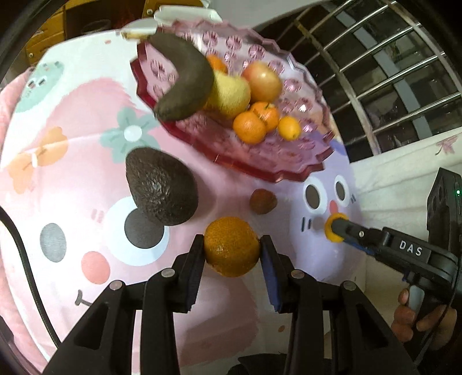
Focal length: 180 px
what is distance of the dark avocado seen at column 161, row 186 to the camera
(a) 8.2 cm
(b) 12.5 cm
b
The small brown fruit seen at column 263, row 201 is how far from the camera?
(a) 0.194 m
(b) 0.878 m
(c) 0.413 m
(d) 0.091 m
a
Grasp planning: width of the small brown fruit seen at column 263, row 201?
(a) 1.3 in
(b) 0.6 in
a
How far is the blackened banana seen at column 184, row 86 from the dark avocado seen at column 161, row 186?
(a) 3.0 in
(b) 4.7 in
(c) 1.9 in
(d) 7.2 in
a
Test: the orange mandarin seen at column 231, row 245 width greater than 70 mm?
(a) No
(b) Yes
a
